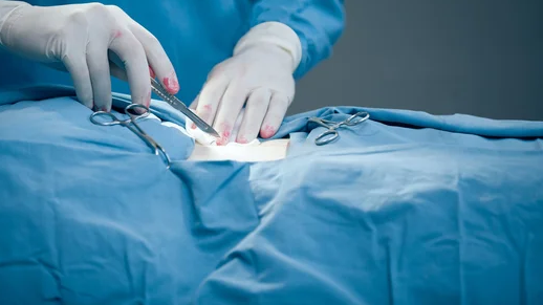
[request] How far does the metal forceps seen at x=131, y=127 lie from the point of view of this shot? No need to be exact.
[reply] About 108 centimeters.
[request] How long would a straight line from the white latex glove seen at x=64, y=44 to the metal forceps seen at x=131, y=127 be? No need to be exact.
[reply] About 15 centimeters.
